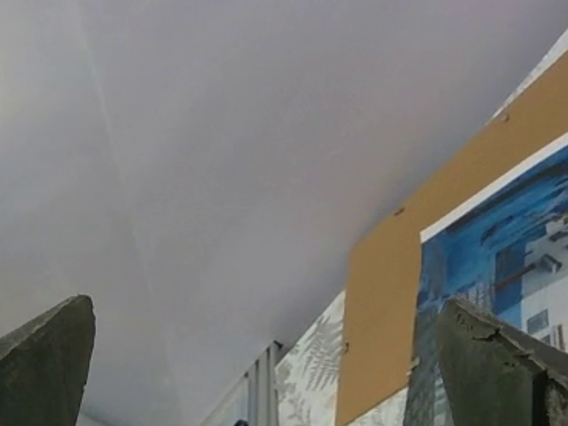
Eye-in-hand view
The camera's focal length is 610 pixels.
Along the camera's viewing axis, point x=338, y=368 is seventy-one centimetres out.
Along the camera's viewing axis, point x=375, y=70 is seventy-eight centimetres out.
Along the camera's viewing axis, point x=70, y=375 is thirteen centimetres out.
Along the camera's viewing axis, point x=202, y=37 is seventy-six centimetres out.
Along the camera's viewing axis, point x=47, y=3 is seventy-three centimetres out.
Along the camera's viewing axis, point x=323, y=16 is seventy-five centimetres out.
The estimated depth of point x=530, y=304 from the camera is forty-nine centimetres.
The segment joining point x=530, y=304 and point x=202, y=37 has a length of fifty centimetres.
